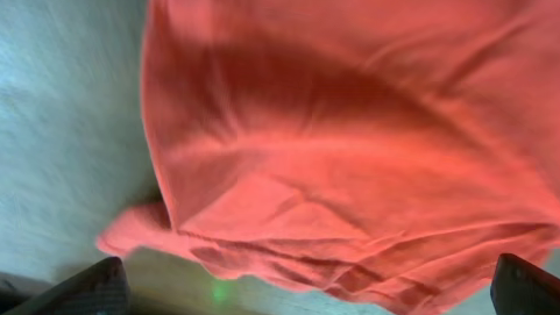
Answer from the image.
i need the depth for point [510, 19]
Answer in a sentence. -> Point [510, 19] lies at roughly 12.5 centimeters from the camera.
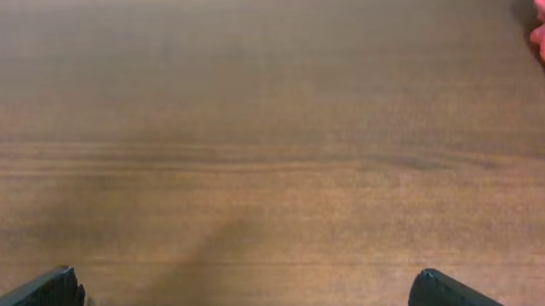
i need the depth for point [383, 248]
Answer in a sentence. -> Point [383, 248] lies at roughly 23.4 centimeters from the camera.
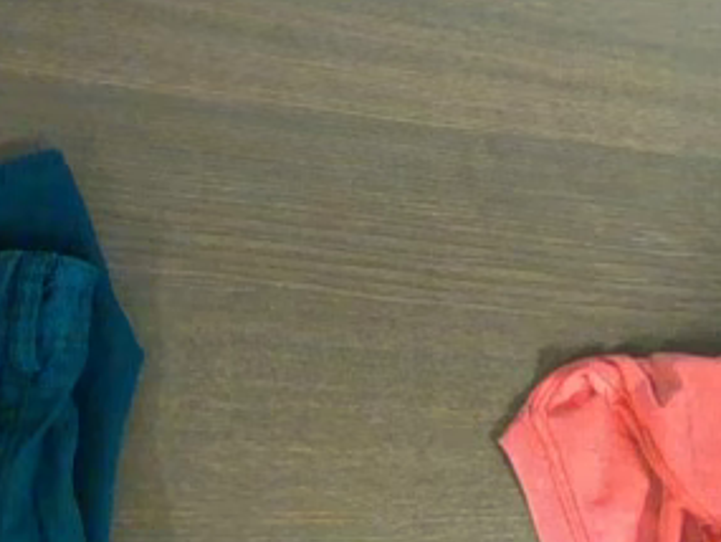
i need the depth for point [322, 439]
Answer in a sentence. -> Point [322, 439] lies at roughly 38.3 centimeters from the camera.
